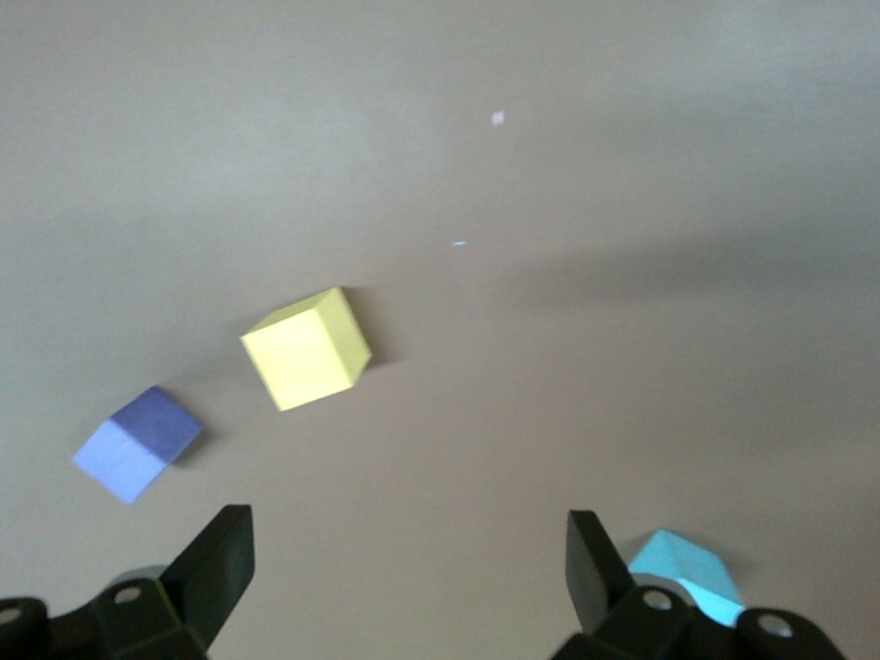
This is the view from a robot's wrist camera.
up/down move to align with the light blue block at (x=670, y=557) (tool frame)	147 millimetres down
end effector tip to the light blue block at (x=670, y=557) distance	363 millimetres
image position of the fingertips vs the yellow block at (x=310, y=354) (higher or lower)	lower
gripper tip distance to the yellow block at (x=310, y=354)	235 millimetres
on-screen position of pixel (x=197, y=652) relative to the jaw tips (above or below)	below
